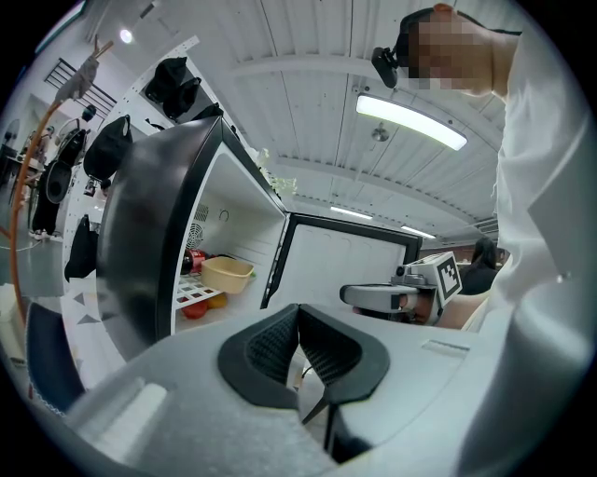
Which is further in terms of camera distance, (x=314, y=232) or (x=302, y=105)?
(x=302, y=105)

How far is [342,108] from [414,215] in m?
3.572

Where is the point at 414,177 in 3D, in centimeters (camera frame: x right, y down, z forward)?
(216.9, -110.5, 208.4)

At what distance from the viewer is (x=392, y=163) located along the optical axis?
2026mm

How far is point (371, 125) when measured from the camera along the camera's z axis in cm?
147.6

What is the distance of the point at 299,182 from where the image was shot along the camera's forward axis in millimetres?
3752

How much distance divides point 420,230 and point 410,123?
3913 millimetres

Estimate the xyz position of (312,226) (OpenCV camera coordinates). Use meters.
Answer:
(0.047, -0.031, 0.456)

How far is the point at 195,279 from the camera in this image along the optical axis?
0.921ft

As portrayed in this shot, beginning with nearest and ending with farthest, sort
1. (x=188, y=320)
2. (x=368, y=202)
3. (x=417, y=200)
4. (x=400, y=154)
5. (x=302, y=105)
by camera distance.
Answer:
(x=188, y=320)
(x=302, y=105)
(x=400, y=154)
(x=417, y=200)
(x=368, y=202)

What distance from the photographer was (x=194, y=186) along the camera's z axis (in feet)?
0.418

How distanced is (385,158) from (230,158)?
2693mm

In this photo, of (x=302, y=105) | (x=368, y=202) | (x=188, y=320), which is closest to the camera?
(x=188, y=320)

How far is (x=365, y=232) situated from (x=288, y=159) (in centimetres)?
308.9

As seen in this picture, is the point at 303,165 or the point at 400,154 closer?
the point at 400,154

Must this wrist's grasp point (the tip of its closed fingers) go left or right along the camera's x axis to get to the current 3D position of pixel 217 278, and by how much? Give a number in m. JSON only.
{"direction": "left", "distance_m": 0.183}

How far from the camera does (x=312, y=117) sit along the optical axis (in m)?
1.686

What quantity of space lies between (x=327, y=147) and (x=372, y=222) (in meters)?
2.929

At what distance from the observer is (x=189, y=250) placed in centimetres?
29.3

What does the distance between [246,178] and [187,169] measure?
0.120 m

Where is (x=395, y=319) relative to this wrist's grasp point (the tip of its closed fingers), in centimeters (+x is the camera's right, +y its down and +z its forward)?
(13.8, 7.2, 6.1)

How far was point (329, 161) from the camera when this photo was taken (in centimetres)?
264.6

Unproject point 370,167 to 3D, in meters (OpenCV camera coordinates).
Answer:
(1.383, -1.329, 2.373)

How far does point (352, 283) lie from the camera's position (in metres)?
0.373

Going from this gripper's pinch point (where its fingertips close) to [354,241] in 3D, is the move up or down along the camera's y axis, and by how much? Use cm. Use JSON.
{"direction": "up", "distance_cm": 3.7}

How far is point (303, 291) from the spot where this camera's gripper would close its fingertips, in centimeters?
33.8

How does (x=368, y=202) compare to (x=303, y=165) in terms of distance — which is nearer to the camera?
(x=303, y=165)
